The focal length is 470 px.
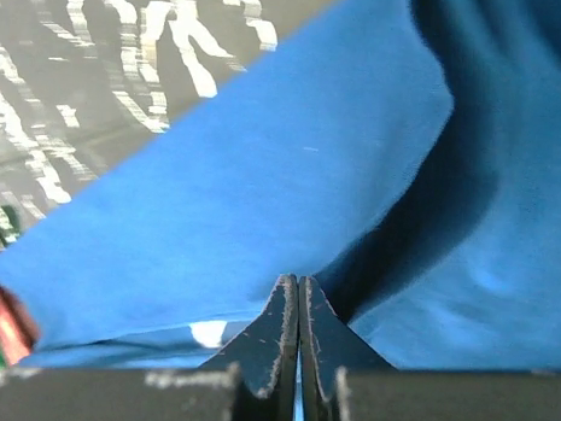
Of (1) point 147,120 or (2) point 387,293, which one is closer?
(2) point 387,293

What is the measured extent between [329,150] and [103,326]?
0.295m

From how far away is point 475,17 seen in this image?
0.149 meters

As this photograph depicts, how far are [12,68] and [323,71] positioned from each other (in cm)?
25.7

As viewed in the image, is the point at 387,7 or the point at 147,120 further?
the point at 147,120

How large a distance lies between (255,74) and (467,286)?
0.422 feet

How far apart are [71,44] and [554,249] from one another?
11.00 inches

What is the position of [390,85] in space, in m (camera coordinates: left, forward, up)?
(-0.041, 0.174, 0.046)

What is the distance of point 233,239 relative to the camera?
10.37 inches

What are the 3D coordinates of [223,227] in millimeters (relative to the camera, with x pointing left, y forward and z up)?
(31, 264, -9)

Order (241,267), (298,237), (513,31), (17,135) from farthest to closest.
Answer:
(17,135), (241,267), (298,237), (513,31)

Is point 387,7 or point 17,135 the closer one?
point 387,7

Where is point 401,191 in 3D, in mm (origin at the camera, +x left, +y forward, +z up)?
(-49, 190, 8)

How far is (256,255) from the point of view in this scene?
0.258 meters

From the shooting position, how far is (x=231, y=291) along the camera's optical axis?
0.285 meters

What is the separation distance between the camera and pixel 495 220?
0.170 meters

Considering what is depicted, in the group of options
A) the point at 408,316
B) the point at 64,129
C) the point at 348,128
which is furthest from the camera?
the point at 64,129

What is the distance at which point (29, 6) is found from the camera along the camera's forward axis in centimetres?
29.9

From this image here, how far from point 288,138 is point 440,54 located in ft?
0.251

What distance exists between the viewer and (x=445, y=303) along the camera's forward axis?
7.86 inches

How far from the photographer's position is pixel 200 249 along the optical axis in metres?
0.285

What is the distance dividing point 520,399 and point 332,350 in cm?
5.8

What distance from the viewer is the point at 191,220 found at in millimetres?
277
